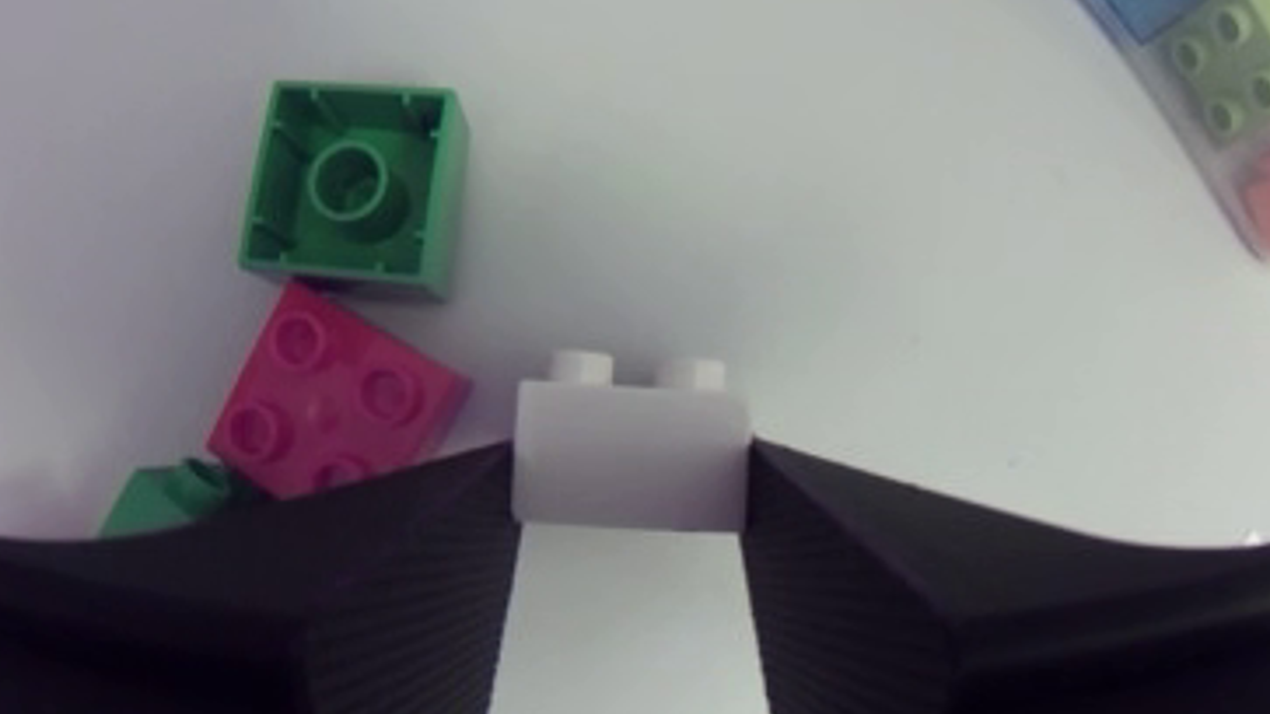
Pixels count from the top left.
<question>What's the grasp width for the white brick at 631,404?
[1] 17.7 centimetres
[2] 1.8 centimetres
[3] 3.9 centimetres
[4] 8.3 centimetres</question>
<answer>2</answer>
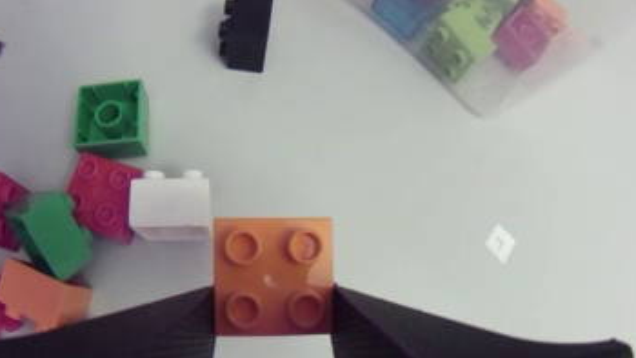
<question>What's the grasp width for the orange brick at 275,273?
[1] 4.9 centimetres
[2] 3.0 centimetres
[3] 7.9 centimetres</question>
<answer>2</answer>
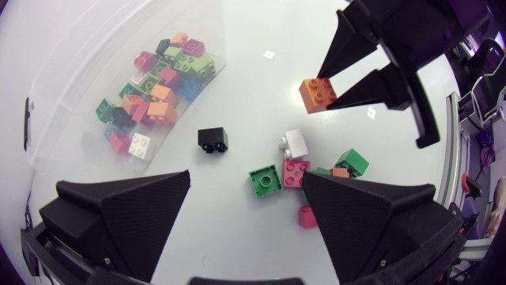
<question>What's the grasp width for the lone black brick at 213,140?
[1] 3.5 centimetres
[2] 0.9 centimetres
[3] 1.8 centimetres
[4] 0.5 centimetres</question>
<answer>1</answer>
